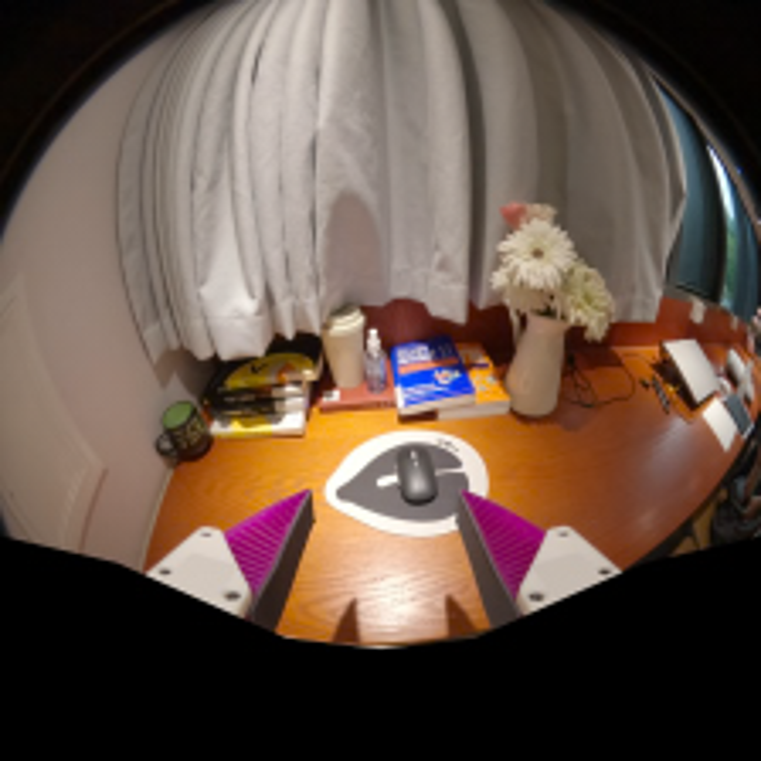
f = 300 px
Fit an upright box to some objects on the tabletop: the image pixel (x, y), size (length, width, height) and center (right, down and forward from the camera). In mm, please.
1. yellow book: [290, 422], [217, 42, 29], [-253, 95, 566] mm

